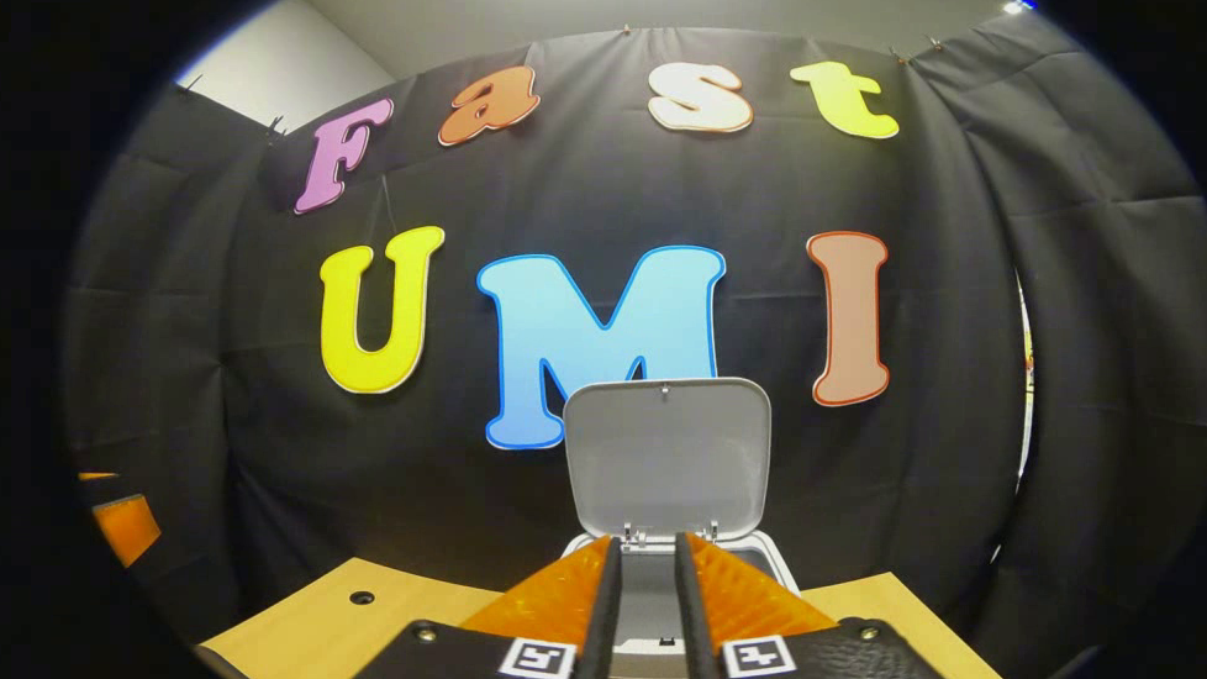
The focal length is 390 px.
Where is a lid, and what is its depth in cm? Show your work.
Position in the image: (668, 436)
Opposite edges: (568, 458), (768, 458)
Apparent size = 768 - 568 = 200 px
True size ≈ 18.5 cm
Distance from the camera = focal length × true size / apparent size = 390 × 18.5 / 200 = 36.1 cm
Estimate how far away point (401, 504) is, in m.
0.554
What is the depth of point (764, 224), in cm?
52.0
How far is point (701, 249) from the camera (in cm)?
51.4
